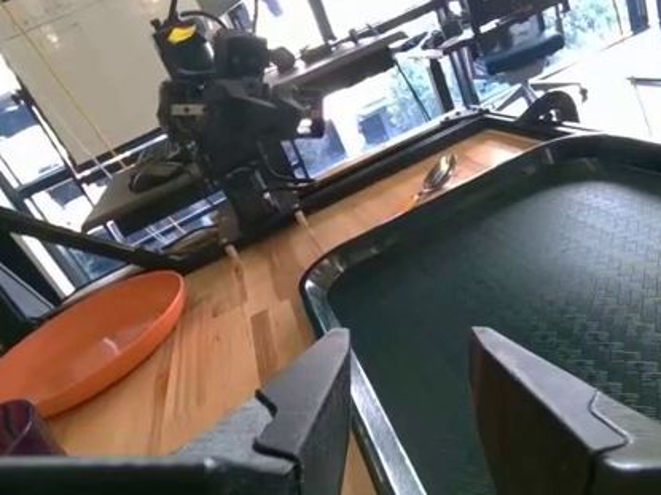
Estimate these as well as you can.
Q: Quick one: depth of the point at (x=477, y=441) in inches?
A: 11.1
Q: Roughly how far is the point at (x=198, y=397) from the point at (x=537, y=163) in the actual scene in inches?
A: 16.5
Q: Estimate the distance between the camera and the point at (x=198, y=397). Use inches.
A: 17.7
